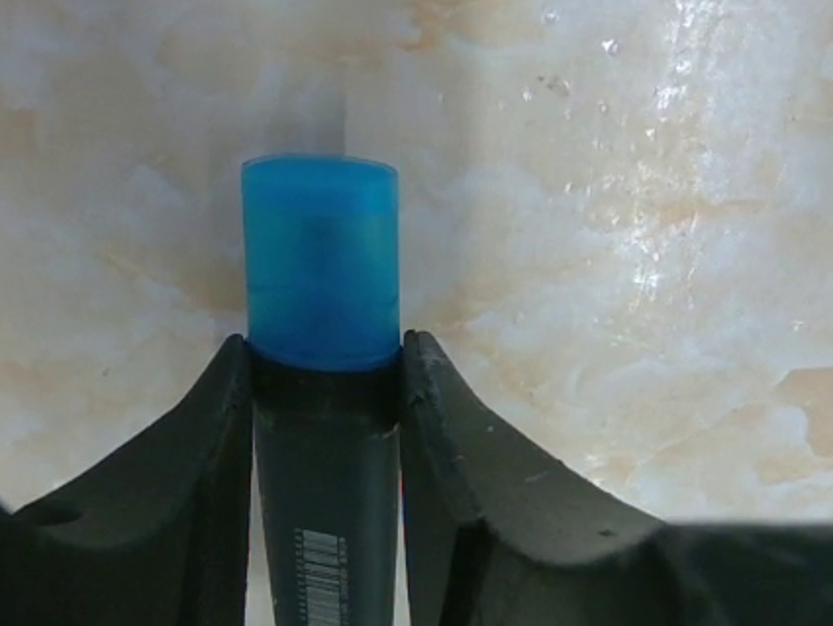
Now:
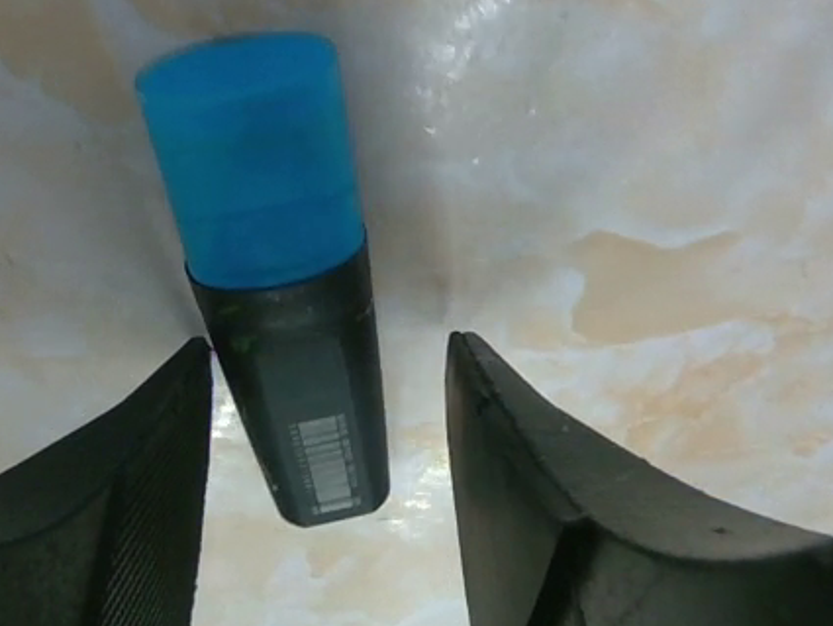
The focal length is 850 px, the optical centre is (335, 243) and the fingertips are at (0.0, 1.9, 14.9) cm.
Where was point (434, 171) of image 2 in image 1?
[632, 372]
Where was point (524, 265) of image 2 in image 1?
[743, 416]
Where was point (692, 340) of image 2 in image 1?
out of view
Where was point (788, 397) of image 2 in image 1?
out of view
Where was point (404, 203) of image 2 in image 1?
[617, 401]
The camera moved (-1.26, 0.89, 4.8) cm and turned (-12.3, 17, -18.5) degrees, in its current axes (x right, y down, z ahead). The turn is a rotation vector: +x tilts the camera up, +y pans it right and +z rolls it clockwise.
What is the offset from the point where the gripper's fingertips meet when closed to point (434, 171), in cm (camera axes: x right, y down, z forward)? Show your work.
Match in image 1: (632, 372)
Lens distortion: small
Without the rotation = (632, 372) rotated by (12.3, -17, 18.5) degrees = (346, 231)
Disparity in x = 346 - 434 = -88 px
Pixels from centre = 346 - 335 = 11 px
Depth = (focal length * move right - pixels from centre * move ahead) / disparity = (850 * (-1.26) - 11 * 4.8) / (-88) = (-1071 - 52.8) / (-88) = -1123.8 / (-88) = 12.8 cm
Right of the camera = (x - centre x) * depth / focal length = (434 - 335) * 12.8 / 850 = 1.5 cm
Down from the camera = (y - centre y) * depth / focal length = (171 - 243) * 12.8 / 850 = -1.1 cm
From the fingertips = (right, down, depth) - fingertips = (1.5, -1.1, 12.8) - (0.0, 1.9, 14.9) = (1.5, -3.0, -2.1) cm
Between the fingers? no
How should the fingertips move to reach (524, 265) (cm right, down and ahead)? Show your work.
Match in image 1: (743, 416)
Lens distortion: small
Without the rotation = (743, 416) rotated by (12.3, -17, 18.5) degrees = (422, 296)
Disparity in x = 422 - 524 = -102 px
Pixels from centre = 422 - 335 = 87 px
Depth = (focal length * move right - pixels from centre * move ahead) / disparity = (850 * (-1.26) - 87 * 4.8) / (-102) = (-1071 - 417.6) / (-102) = -1488.6 / (-102) = 14.6 cm
Right of the camera = (x - centre x) * depth / focal length = (524 - 335) * 14.6 / 850 = 3.2 cm
Down from the camera = (y - centre y) * depth / focal length = (265 - 243) * 14.6 / 850 = 0.4 cm
From the fingertips = (right, down, depth) - fingertips = (3.2, 0.4, 14.6) - (0.0, 1.9, 14.9) = (3.2, -1.5, -0.3) cm
Between the fingers? maybe
